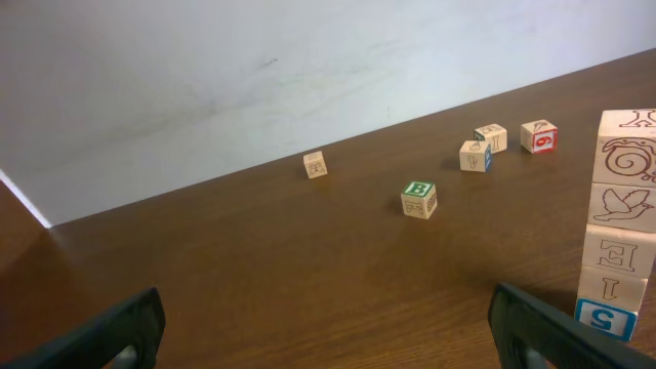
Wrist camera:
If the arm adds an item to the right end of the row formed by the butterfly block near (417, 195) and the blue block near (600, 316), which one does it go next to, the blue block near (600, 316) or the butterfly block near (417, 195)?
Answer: the blue block
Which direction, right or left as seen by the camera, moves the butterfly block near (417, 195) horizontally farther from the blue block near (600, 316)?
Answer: left
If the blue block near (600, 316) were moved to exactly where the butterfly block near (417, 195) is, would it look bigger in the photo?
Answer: no
